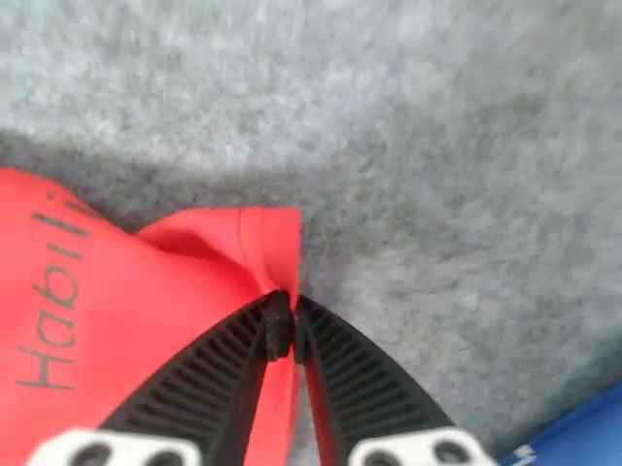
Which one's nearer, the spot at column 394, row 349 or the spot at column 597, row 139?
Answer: the spot at column 597, row 139
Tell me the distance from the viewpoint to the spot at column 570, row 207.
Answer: 141 mm
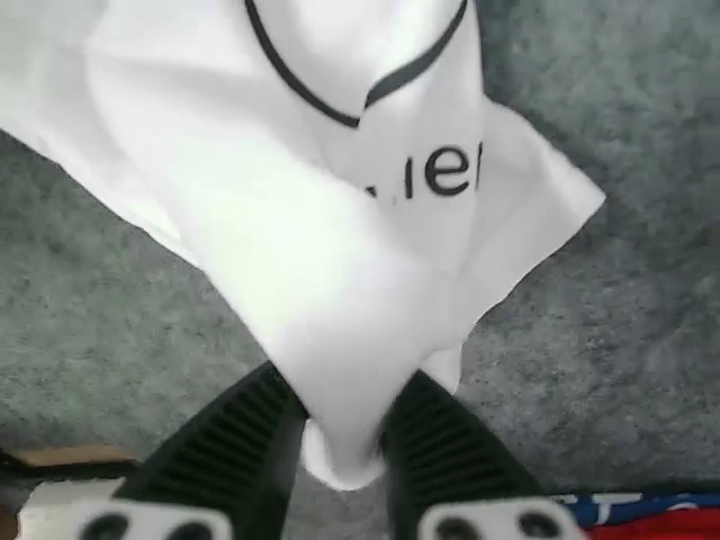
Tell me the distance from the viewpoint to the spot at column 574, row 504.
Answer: 221 mm
